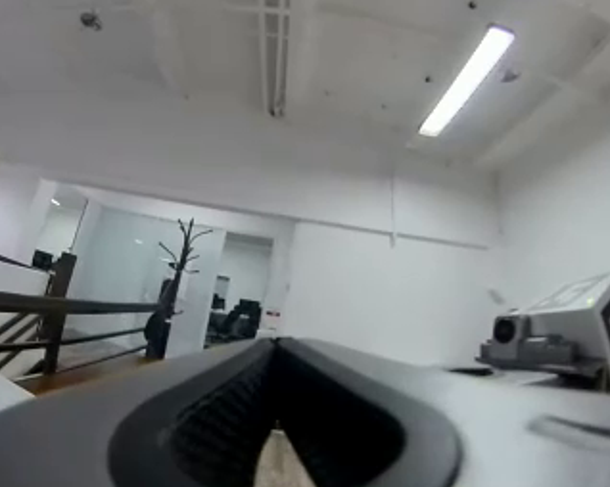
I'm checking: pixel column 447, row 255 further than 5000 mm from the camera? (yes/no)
No
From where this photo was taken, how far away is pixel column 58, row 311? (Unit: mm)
Roughly 1117 mm
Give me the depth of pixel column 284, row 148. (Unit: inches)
Roughly 123.6 in
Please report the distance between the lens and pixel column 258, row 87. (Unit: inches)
Roughly 115.4 in
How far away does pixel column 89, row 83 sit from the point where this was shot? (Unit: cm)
Roughly 283.7 cm
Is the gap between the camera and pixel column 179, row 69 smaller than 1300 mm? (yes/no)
No
